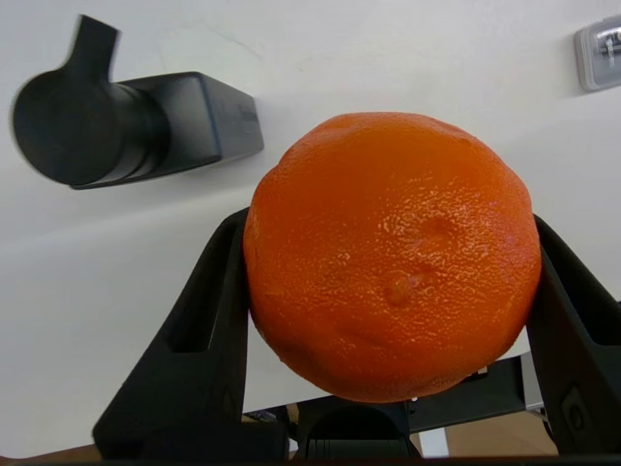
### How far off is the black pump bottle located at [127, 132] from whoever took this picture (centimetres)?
Approximately 12.8 centimetres.

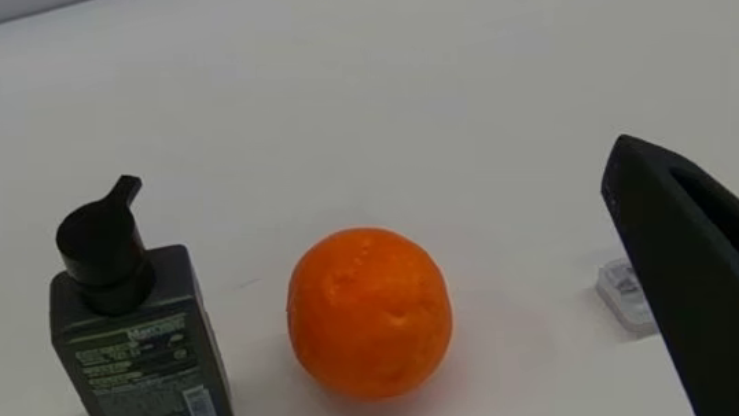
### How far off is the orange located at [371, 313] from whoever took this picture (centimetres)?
Approximately 38.8 centimetres.

